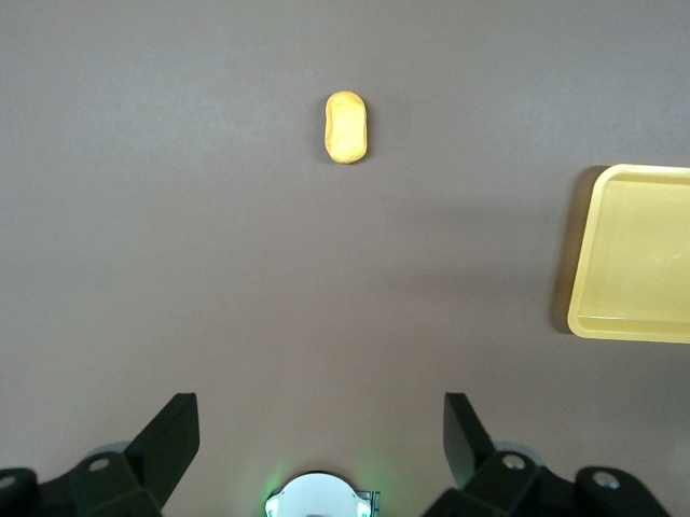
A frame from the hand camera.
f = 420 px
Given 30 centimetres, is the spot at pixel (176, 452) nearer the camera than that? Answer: yep
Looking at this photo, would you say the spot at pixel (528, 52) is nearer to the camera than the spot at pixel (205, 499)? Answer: yep
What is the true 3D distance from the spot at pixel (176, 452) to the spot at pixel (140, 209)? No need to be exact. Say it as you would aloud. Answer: fifty-seven centimetres
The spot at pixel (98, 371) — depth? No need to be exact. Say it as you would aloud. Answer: sixty-nine centimetres
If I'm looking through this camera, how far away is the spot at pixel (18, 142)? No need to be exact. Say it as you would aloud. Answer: sixty centimetres
